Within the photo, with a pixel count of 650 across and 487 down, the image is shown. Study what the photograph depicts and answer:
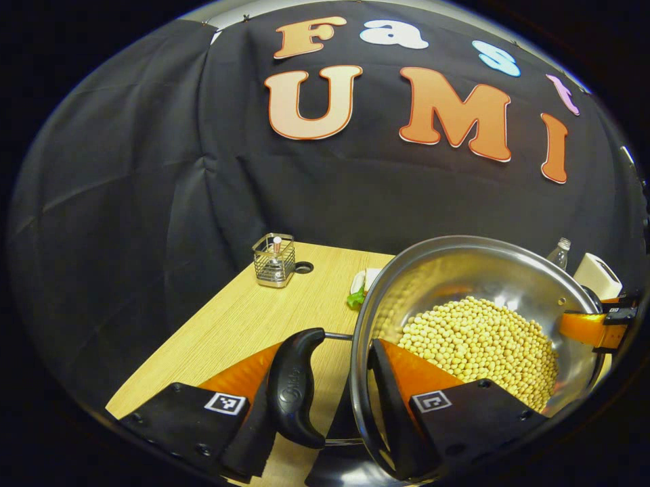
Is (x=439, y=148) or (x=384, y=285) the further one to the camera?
(x=439, y=148)

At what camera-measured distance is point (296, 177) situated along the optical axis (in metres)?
0.699

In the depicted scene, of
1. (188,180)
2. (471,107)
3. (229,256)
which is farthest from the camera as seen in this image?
(229,256)

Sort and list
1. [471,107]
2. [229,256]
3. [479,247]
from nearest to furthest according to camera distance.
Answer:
[479,247] → [471,107] → [229,256]

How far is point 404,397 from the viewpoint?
65 millimetres

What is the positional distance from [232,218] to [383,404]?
808mm

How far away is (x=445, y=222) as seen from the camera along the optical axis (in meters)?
0.615

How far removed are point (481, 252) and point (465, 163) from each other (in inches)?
19.30

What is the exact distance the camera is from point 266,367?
0.316ft

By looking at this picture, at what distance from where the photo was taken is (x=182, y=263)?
0.620m

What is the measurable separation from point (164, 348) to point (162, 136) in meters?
0.703

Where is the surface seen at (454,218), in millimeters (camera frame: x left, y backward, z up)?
(-414, -600, 91)

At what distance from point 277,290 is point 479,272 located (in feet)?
1.314

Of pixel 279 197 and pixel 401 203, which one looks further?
pixel 279 197

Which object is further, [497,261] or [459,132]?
[459,132]

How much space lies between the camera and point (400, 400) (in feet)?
0.209

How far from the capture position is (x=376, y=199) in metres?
0.656

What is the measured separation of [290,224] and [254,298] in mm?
425

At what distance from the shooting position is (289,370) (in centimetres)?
9.1

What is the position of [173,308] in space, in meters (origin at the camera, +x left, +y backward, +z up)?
(0.524, -0.585, -0.251)

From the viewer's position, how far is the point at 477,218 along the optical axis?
0.573 m

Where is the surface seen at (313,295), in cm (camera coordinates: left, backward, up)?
(2.6, -46.1, -13.0)

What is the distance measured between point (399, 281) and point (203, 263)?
72.7 cm
